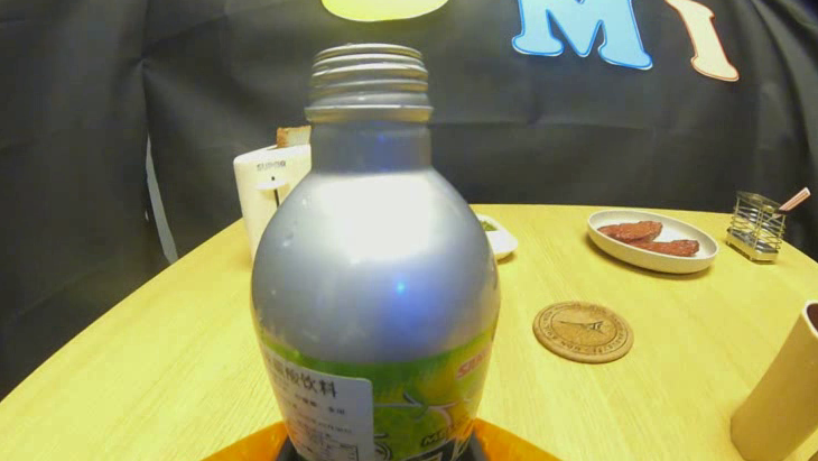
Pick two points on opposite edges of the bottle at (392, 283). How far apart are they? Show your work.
Physical span: about 5.8 cm
Endpoints: (256, 326), (491, 253)
Span in pixels = sqrt((491 - 256)^2 + (326 - 253)^2) = 246 px
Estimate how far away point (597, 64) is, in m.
0.534
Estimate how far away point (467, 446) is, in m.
0.120
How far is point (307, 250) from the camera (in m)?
0.073
